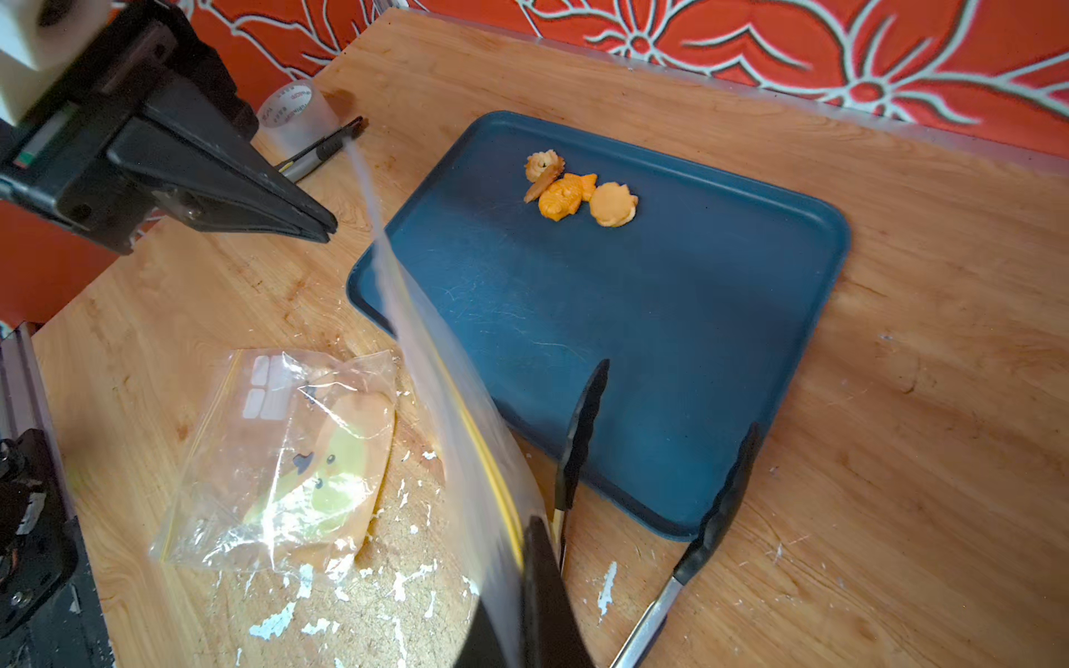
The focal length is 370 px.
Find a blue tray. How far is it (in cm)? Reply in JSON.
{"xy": [692, 293], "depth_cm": 30.0}
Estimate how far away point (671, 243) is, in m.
0.323
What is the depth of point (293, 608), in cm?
27.8
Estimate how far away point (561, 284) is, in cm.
33.2
